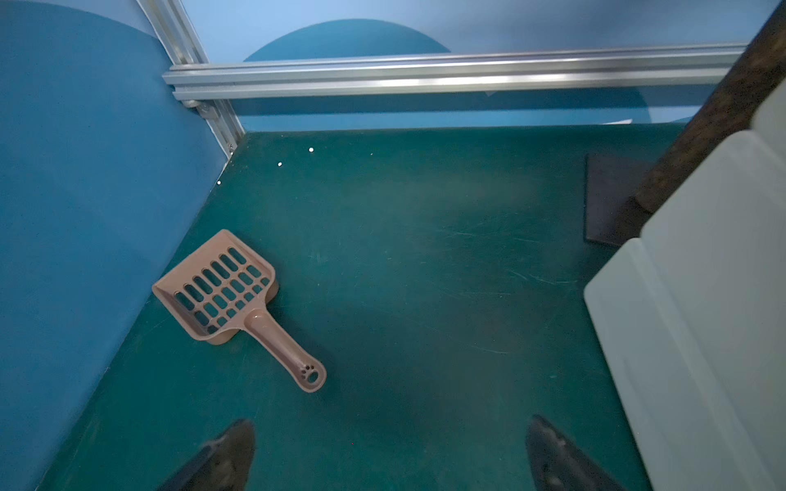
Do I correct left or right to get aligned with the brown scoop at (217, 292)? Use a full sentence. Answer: The brown scoop at (217, 292) lies to the gripper's left.
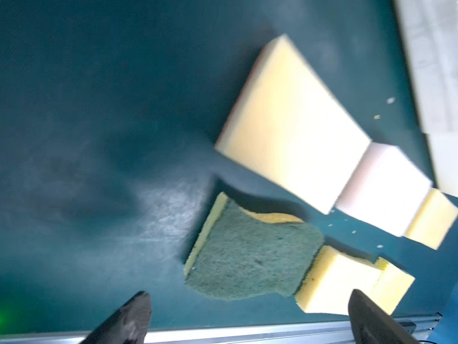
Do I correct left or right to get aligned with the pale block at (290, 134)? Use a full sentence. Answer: The pale block at (290, 134) lies to the gripper's right.
